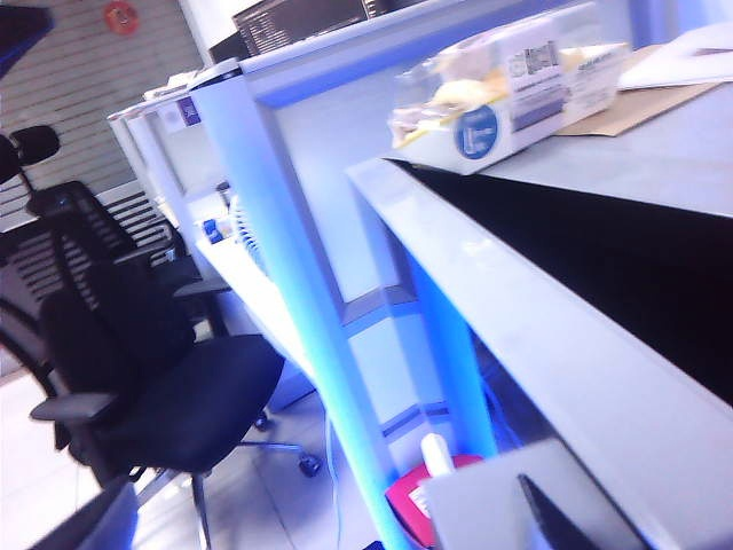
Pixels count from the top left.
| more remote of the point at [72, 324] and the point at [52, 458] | The point at [52, 458] |
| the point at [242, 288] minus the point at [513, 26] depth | 0.8 m |
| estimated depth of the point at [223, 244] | 1.5 m |
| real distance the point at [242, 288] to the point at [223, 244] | 0.4 m |
